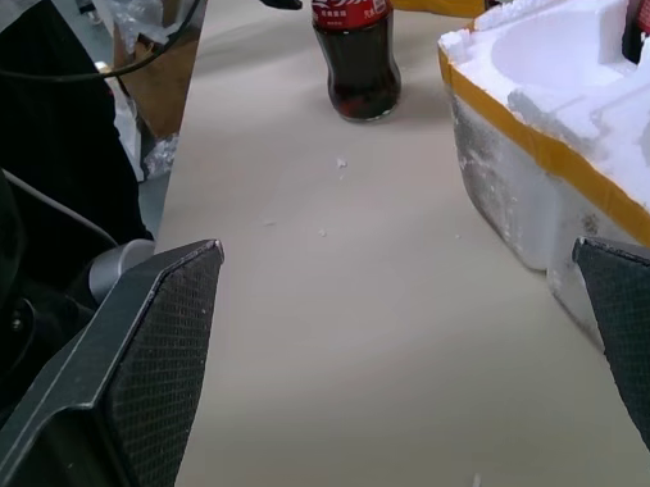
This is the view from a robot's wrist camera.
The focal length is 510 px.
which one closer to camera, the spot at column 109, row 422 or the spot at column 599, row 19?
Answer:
Going with the spot at column 109, row 422.
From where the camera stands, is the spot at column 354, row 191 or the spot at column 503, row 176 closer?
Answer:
The closer one is the spot at column 503, row 176.
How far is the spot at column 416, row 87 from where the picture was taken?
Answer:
The spot at column 416, row 87 sits about 16.0 in away.
